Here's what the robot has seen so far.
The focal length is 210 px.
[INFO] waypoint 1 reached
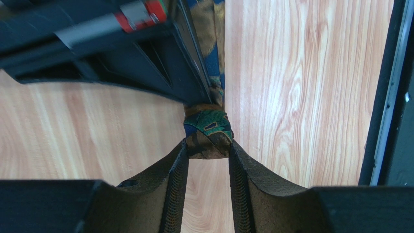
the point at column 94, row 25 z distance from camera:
8.6 cm
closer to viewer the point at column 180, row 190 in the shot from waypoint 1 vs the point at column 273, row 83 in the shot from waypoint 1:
the point at column 180, row 190 in the shot from waypoint 1
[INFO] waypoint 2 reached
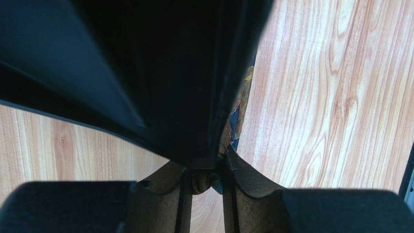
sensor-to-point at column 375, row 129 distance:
16.0 cm
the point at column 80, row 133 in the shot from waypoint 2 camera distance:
15.3 cm
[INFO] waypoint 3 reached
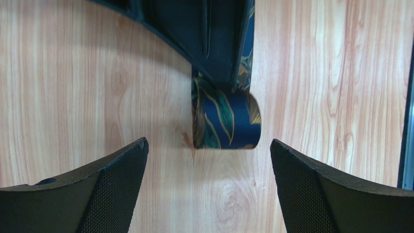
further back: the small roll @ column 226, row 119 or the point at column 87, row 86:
the point at column 87, row 86
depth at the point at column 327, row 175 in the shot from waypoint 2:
16.7 cm
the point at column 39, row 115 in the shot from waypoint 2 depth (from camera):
14.9 cm
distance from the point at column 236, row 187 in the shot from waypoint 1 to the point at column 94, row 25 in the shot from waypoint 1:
10.0 cm
